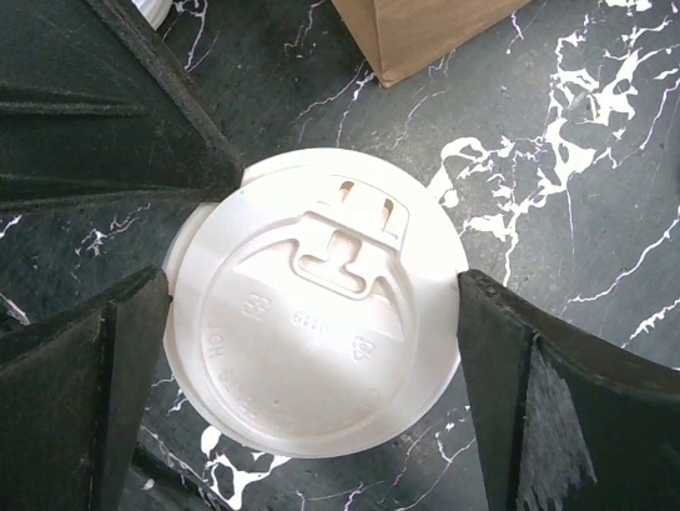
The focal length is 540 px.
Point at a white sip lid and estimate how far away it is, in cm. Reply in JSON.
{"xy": [312, 266], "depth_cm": 14.5}
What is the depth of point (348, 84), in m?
0.26
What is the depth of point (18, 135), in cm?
11.6
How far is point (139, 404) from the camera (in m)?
0.12
